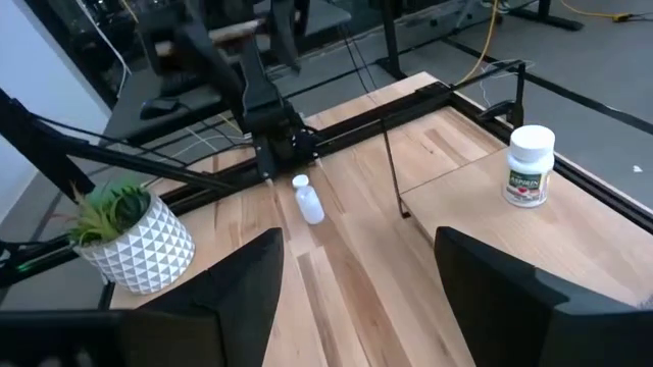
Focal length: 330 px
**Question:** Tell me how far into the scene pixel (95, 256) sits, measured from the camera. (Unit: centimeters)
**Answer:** 45.2 cm

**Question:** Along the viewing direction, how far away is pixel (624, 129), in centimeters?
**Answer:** 170.7 cm

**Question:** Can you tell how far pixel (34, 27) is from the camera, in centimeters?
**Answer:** 261.5 cm

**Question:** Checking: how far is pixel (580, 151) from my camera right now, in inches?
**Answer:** 65.7 in

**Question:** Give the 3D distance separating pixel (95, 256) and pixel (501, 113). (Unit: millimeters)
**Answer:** 693 mm

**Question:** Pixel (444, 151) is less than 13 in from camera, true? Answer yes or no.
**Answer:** no

